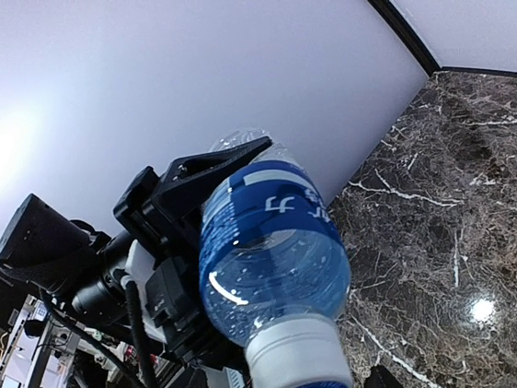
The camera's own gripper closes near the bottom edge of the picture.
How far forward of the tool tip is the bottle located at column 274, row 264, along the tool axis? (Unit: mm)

Roughly 28 mm.

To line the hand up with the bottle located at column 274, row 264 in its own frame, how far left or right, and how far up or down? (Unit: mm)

4 mm to the left / 28 mm up.

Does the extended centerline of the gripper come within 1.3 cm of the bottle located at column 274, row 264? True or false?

False.

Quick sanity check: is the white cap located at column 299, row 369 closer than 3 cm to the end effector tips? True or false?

True.

